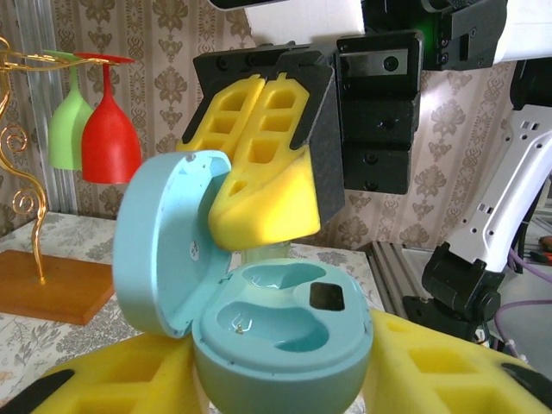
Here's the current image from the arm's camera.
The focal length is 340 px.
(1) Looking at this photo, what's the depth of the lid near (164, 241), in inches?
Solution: 2.8 inches
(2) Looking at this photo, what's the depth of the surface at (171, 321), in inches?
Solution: 2.7 inches
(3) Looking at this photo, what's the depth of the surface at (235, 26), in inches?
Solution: 25.1 inches
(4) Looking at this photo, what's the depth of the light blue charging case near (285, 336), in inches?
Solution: 2.9 inches
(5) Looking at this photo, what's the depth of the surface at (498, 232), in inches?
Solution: 15.3 inches
